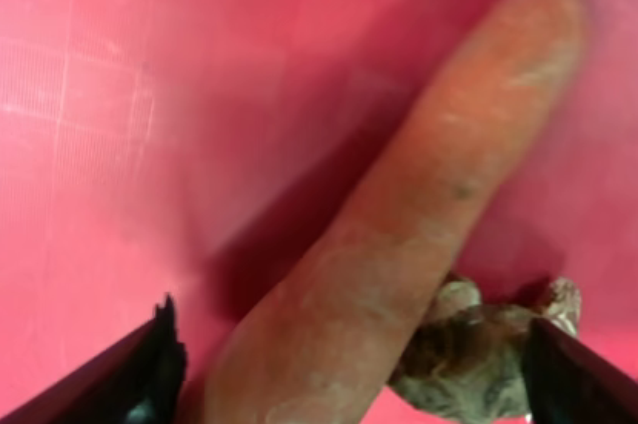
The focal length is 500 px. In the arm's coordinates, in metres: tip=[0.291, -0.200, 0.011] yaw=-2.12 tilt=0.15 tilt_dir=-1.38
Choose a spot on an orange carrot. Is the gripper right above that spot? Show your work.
Orange carrot: pixel (315, 344)
Going straight down, the gripper lands at: (348, 343)
Gap right in the image ≈ -0.006 m
Gap up in the image ≈ 0.008 m
Image right, in the arm's axes = (cos(yaw), sin(yaw)) = (cos(-2.12), sin(-2.12)) = (-0.522, -0.853)
Image up, in the arm's axes = (-sin(yaw), cos(yaw)) = (0.853, -0.522)
Move = gap right × image right + gap up × image up = -0.006 × (-0.522, -0.853) + 0.008 × (0.853, -0.522) = (0.010, 0.001) m
New position = tip + move = (0.291, -0.200) + (0.010, 0.001) = (0.301, -0.199) m
Length of the move = √(0.010² + 0.001²) = 0.010 m
Lined up (within 0.02 m)? 0.010 < 0.02, so yes
